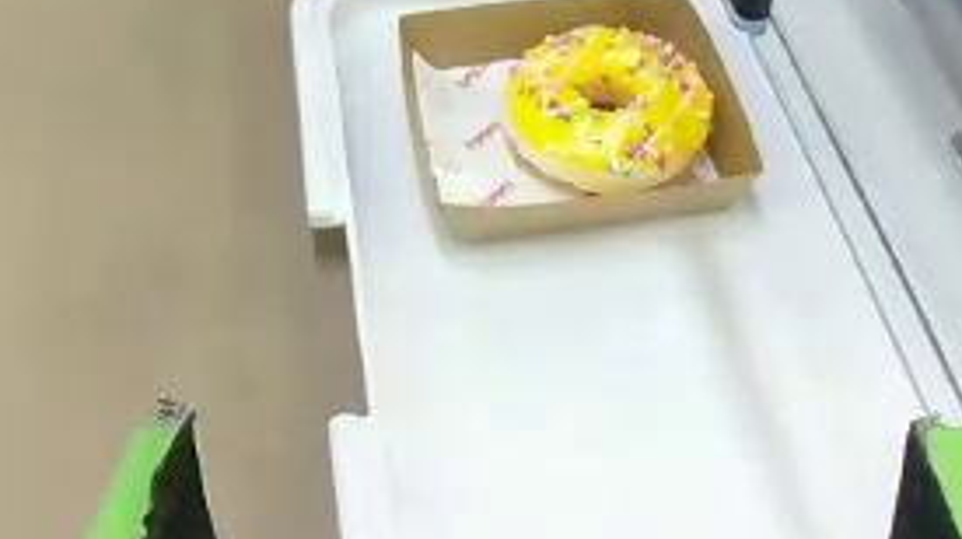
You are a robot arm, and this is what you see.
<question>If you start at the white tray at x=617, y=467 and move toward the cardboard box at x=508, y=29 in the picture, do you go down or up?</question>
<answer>up</answer>
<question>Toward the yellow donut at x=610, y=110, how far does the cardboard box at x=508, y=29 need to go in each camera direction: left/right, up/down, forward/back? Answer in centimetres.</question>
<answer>right by 4.5 cm, down by 3.9 cm and back by 4.6 cm</answer>
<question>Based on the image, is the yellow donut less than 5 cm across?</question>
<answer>no</answer>
